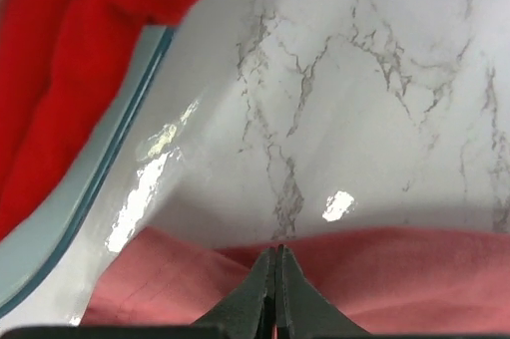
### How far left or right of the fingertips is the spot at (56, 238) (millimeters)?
45 millimetres to the left

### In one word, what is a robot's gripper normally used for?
Grasping

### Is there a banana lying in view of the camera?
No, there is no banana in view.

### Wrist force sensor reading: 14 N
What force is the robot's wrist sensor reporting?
The wrist force sensor is reporting 14 N.

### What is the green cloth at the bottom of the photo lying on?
The cloth at the bottom is actually a pinkish red, not green, and it lies on a pale surface with grey veins.

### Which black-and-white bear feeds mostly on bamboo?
The giant panda

